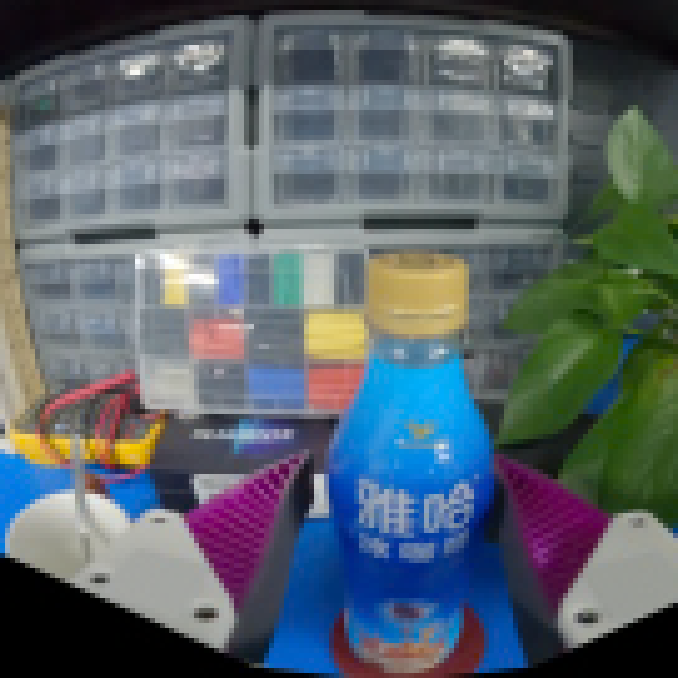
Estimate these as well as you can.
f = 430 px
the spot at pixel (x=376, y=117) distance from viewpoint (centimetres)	32.2
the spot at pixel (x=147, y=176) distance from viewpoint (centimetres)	33.8
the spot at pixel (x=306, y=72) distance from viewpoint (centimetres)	30.5
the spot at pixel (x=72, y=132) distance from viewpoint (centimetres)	31.9
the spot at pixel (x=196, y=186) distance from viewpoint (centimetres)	34.2
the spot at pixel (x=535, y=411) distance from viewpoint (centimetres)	23.2
